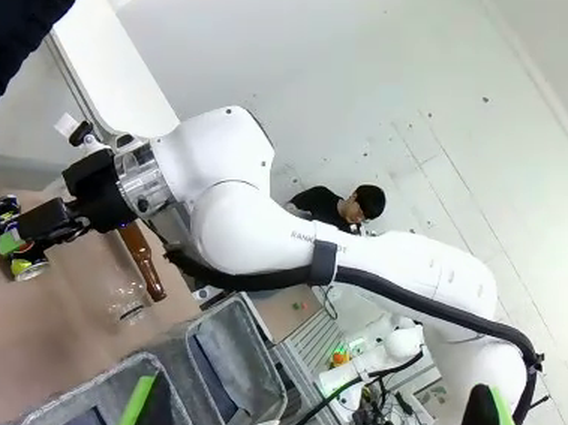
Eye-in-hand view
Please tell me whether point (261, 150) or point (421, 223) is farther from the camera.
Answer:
point (421, 223)
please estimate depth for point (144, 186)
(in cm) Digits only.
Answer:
57.1
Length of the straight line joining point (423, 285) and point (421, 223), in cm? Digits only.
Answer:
201.4
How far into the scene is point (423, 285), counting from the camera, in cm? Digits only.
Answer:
52.2
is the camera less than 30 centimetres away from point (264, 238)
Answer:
No.
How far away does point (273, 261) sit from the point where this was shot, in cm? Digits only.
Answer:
50.7
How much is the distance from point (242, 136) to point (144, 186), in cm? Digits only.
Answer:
11.7
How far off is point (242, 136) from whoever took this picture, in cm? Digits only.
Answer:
57.9
